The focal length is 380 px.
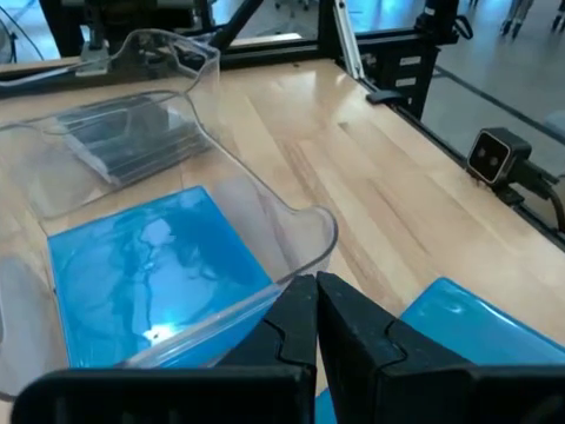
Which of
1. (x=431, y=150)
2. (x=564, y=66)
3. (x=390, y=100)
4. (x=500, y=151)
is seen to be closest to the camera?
(x=500, y=151)

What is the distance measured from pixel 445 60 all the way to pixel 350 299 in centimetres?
343.0

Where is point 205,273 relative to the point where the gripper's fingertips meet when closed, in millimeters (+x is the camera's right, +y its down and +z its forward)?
(-63, 23, 160)

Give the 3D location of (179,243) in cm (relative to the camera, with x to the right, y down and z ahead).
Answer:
(-8.0, 2.4, 29.3)

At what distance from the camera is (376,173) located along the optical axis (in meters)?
0.421

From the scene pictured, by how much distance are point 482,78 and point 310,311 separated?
10.387 feet

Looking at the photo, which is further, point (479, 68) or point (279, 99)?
point (479, 68)

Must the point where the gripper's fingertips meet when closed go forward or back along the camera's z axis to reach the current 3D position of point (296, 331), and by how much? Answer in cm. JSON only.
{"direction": "back", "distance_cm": 3.9}

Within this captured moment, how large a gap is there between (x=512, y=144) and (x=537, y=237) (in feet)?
0.310

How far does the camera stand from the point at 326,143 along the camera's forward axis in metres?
0.473

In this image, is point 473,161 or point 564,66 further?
point 564,66

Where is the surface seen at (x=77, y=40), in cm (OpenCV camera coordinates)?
(-48.6, -40.5, 89.1)

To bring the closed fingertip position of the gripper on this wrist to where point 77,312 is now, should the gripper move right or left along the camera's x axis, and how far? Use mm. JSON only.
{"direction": "left", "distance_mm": 141}

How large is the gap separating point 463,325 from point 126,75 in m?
0.613

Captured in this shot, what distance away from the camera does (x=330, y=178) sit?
41.4cm

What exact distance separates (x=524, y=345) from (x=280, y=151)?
0.309m

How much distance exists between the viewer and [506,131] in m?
0.390

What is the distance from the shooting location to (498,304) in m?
0.286

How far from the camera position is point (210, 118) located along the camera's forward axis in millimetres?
522

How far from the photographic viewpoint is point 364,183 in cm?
40.7

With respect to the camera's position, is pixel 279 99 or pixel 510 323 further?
pixel 279 99

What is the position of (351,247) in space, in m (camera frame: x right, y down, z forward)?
(0.060, 0.031, 0.333)

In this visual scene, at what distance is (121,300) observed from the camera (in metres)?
0.250

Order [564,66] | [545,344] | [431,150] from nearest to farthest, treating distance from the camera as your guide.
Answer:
1. [545,344]
2. [431,150]
3. [564,66]

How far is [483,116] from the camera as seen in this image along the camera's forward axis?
91.14 inches

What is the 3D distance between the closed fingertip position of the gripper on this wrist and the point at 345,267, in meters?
0.211
